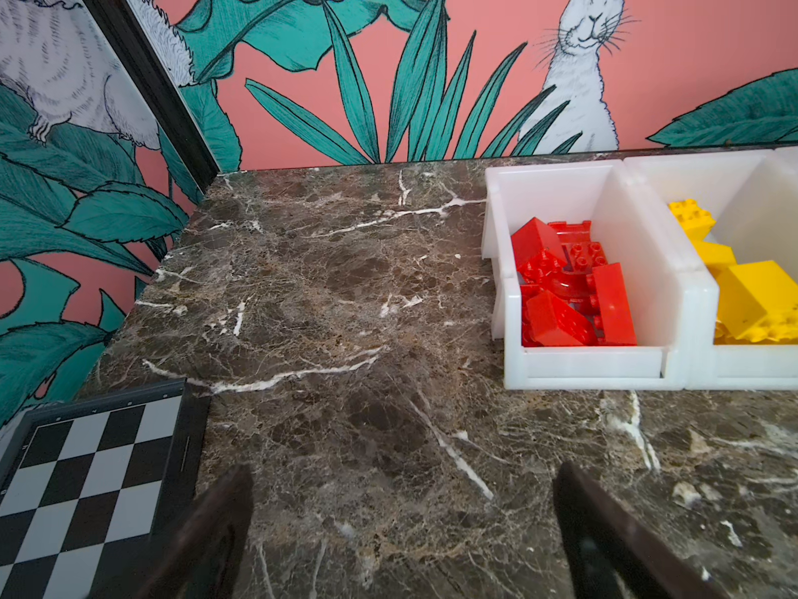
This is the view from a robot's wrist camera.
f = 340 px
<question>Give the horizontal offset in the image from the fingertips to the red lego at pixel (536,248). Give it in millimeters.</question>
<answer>right 124 mm</answer>
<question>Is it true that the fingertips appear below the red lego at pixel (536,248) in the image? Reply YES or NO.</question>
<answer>YES</answer>
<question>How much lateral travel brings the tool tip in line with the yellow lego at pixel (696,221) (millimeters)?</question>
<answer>right 268 mm</answer>
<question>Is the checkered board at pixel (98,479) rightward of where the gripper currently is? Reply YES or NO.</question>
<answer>NO</answer>
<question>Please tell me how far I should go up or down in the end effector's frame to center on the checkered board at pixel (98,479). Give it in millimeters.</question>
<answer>down 120 mm</answer>
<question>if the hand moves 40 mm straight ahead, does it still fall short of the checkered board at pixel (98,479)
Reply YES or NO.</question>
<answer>YES</answer>
